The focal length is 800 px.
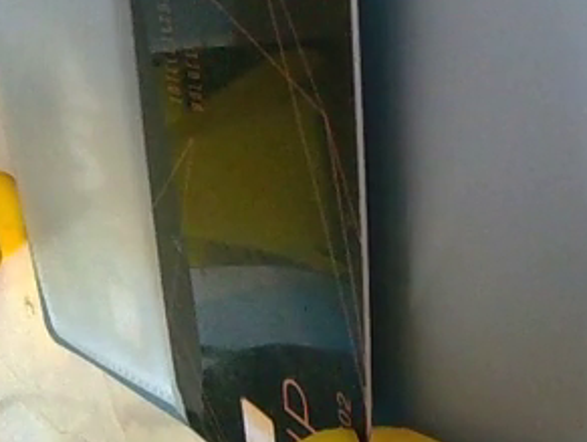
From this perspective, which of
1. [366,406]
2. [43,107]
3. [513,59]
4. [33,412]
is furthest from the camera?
[33,412]

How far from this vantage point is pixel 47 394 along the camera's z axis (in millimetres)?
202

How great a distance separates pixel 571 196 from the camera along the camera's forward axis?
0.07 metres

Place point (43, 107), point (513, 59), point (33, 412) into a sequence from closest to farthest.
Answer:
1. point (513, 59)
2. point (43, 107)
3. point (33, 412)

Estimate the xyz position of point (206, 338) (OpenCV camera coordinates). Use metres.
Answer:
(-0.012, 0.016, 0.112)

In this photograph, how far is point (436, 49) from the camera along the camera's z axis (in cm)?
7.3

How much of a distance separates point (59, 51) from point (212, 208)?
0.158 ft

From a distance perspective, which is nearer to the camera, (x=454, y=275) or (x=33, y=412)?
(x=454, y=275)

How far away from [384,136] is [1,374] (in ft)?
0.58

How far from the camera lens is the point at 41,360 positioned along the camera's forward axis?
0.20m

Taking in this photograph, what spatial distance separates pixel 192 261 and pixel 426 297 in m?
0.04

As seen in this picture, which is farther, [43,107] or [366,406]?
[43,107]

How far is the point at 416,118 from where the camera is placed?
0.08 metres

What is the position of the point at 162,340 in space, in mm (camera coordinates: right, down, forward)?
(-21, 19, 129)

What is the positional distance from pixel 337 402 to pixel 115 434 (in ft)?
0.33

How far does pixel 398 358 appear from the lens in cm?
8.9

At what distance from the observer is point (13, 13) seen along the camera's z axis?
0.457ft

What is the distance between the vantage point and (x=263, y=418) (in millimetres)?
106

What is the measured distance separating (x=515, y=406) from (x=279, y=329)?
3.1 cm

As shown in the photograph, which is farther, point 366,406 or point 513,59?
point 366,406

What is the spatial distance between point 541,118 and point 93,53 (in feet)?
0.25

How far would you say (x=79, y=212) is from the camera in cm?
14.1

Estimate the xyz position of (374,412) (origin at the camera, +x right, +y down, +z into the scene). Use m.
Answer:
(0.010, 0.023, 0.095)
